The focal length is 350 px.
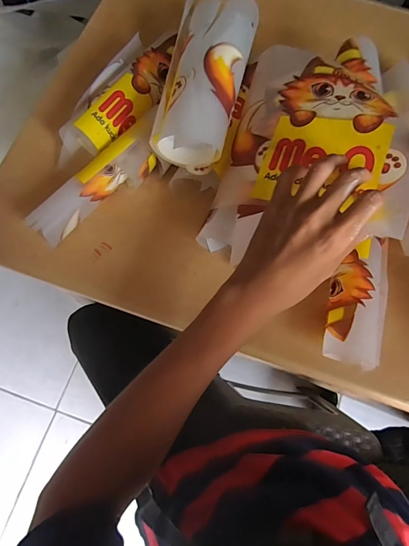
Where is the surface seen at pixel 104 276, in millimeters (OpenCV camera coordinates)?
(-114, 4, 397)

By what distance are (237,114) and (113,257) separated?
0.731 feet

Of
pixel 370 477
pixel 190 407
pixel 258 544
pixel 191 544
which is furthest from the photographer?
pixel 370 477

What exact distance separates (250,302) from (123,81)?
12.09 inches

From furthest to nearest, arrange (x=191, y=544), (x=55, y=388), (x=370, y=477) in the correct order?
(x=55, y=388) > (x=370, y=477) > (x=191, y=544)

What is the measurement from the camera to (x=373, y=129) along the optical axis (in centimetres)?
31.3

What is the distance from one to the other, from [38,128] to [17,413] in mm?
898

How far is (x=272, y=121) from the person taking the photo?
0.356 meters

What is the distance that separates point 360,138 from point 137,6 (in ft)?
1.310

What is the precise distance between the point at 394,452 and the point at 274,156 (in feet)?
2.457

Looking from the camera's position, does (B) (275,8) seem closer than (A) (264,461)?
No

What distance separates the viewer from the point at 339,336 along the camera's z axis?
0.341 m

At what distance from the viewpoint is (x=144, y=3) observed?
1.621ft

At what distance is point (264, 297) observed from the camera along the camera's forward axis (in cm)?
28.1

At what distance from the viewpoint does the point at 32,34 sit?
804 millimetres

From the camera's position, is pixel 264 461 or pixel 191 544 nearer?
pixel 191 544

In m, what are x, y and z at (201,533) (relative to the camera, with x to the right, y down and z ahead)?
(-0.003, 0.278, 0.379)

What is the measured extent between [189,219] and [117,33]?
1.011ft

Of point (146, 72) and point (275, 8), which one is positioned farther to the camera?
point (275, 8)

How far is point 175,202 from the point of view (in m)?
0.422

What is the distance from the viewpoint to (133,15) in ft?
1.614

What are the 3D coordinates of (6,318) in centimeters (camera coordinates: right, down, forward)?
(-62.8, 14.2, 110.2)

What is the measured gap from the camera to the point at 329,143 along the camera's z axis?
0.327 metres
